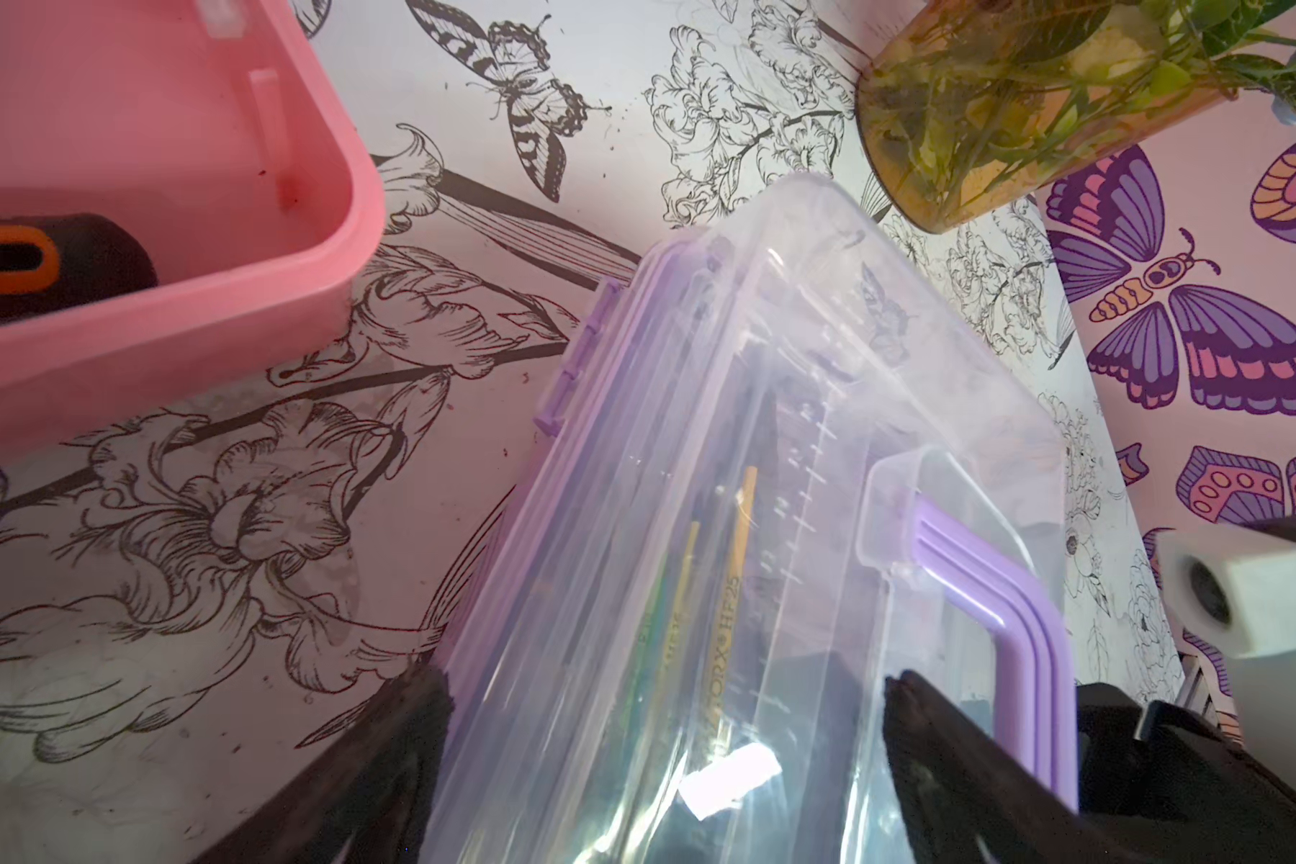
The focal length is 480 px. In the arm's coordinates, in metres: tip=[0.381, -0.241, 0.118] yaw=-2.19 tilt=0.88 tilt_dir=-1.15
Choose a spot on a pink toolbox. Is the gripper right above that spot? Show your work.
Pink toolbox: at (188, 300)
Where the gripper would land: (522, 632)
Error right in the image ≈ -0.090 m
Error up in the image ≈ 0.072 m
Image right, in the arm's axes = (cos(yaw), sin(yaw)) = (cos(-2.19), sin(-2.19)) = (-0.580, -0.814)
Image up, in the arm's axes = (-sin(yaw), cos(yaw)) = (0.814, -0.580)
Move = error right · image right + error up · image up = -0.090 · (-0.580, -0.814) + 0.072 · (0.814, -0.580) = (0.111, 0.032) m
New position = tip + move = (0.381, -0.241) + (0.111, 0.032) = (0.492, -0.209) m
Length of the move = √(0.111² + 0.032²) = 0.116 m
Lined up (within 0.02 m)? 0.116 ≥ 0.02, so no
